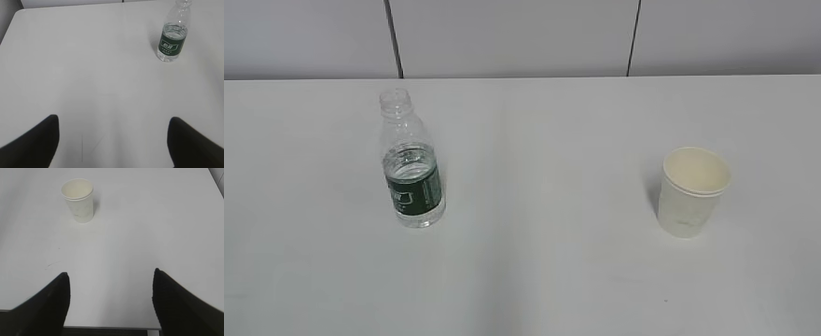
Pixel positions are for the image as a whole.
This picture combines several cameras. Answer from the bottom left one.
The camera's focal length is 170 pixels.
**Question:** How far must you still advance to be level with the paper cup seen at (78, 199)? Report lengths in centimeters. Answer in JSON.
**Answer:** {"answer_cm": 28.3}

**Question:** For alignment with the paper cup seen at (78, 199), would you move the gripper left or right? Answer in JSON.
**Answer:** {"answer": "left"}

